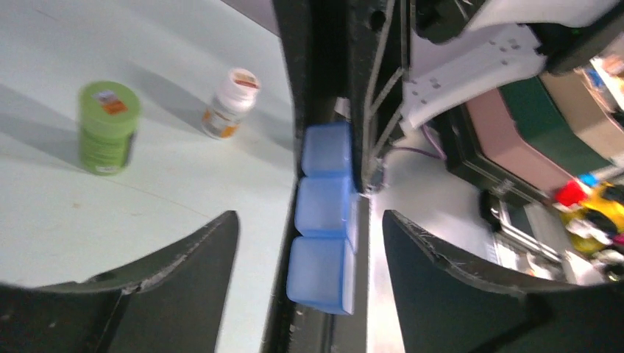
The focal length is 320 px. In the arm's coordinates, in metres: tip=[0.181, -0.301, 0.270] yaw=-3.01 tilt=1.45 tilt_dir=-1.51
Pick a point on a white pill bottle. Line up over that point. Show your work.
White pill bottle: pixel (232, 103)
Spot straight below the gripper: (310, 217)
Error right in the image ≈ -0.009 m
Error up in the image ≈ 0.229 m
Image right, in the arm's axes = (cos(yaw), sin(yaw)) = (cos(-3.01), sin(-3.01)) = (-0.991, -0.131)
Image up, in the arm's axes = (-sin(yaw), cos(yaw)) = (0.131, -0.991)
Move = error right × image right + error up × image up = -0.009 × (-0.991, -0.131) + 0.229 × (0.131, -0.991) = (0.039, -0.226) m
New position = tip + move = (0.181, -0.301) + (0.039, -0.226) = (0.220, -0.527) m
Distance to move = √(0.039² + (-0.226)²) = 0.229 m
Already lined up (within 0.02 m)? 0.229 ≥ 0.02, so no
